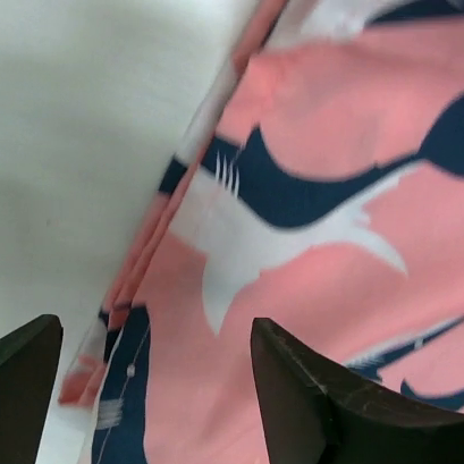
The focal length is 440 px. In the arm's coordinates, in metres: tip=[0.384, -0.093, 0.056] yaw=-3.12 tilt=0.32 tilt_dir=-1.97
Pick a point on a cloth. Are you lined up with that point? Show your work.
Cloth: pixel (355, 203)
Spot straight below the gripper: (147, 266)
Gap right in the image ≈ 0.078 m
Gap up in the image ≈ 0.028 m
Image right, in the arm's axes = (cos(yaw), sin(yaw)) = (cos(-3.12), sin(-3.12)) = (-1.000, -0.022)
Image up, in the arm's axes = (-sin(yaw), cos(yaw)) = (0.022, -1.000)
Move = gap right × image right + gap up × image up = 0.078 × (-1.000, -0.022) + 0.028 × (0.022, -1.000) = (-0.077, -0.030) m
Goal = tip + move = (0.384, -0.093) + (-0.077, -0.030) = (0.307, -0.123) m
Length of the move = √((-0.077)² + (-0.030)²) = 0.083 m
Lined up (within 0.02 m)? 0.083 ≥ 0.02, so no
